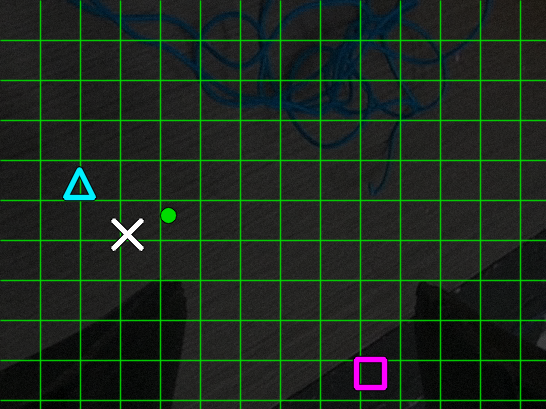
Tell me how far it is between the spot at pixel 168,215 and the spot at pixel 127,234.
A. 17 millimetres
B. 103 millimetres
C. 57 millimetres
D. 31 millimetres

A

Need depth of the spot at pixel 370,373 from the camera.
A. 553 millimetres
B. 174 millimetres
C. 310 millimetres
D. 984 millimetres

C

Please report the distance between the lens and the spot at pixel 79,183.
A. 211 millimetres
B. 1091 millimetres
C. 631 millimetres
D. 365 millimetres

A

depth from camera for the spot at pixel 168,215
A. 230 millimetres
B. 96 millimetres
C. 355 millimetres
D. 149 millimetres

A

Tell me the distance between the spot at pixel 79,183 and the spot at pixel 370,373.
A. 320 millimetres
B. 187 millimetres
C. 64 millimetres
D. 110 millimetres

B

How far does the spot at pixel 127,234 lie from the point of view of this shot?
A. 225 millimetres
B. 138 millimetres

A

